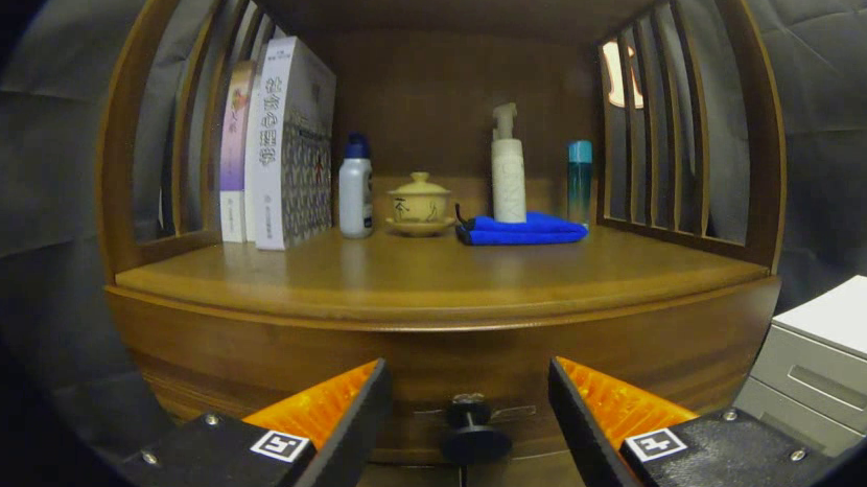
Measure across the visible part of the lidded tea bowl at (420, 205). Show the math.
True size ≈ 7.8 cm
Opposite edges: (390, 204), (453, 204)
Size in the image = 453 − 390 = 63 px
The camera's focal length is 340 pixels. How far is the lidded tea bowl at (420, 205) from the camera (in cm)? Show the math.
Depth = focal length × true size / size in the image = 340 × 7.8 / 63 = 42.1 cm
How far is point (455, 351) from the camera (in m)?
0.168
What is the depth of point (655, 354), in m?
0.188
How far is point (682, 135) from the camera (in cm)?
34.3
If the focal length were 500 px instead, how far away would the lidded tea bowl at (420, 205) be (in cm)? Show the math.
Depth = focal length × true size / size in the image = 500 × 7.8 / 63 = 61.9 cm
